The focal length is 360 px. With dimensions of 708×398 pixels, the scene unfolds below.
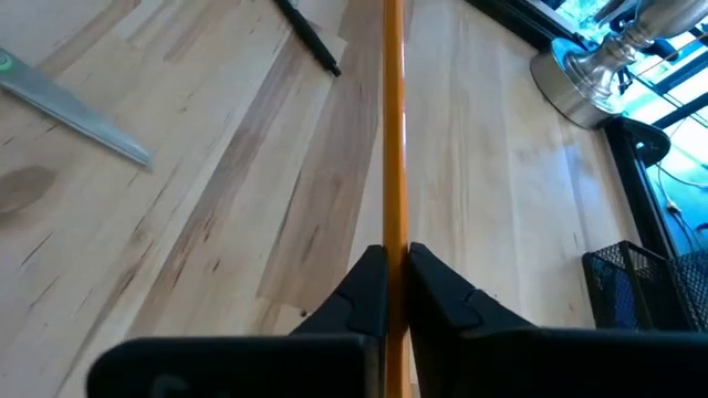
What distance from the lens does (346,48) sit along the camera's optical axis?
0.302 meters

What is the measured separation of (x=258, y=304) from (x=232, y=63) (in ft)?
0.520

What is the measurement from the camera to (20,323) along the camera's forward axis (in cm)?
13.3

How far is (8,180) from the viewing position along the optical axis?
0.498 feet

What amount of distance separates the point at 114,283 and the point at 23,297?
0.094 ft

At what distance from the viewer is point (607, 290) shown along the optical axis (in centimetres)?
29.2

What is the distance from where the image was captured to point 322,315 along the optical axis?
6.4 cm

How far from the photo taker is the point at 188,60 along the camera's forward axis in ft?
0.730

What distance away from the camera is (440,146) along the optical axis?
29.8 cm

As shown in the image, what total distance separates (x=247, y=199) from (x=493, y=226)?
7.34 inches

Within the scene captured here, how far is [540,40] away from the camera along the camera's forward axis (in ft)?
1.618

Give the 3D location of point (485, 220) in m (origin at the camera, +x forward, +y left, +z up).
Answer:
(0.279, -0.095, -0.015)

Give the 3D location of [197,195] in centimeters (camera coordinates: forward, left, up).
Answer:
(18.6, 8.5, 0.3)

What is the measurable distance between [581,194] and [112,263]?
396mm

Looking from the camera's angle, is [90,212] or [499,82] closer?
[90,212]

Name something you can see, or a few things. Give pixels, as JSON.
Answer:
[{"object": "thin orange pencil", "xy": [394, 122]}]

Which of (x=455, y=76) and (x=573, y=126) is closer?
(x=455, y=76)
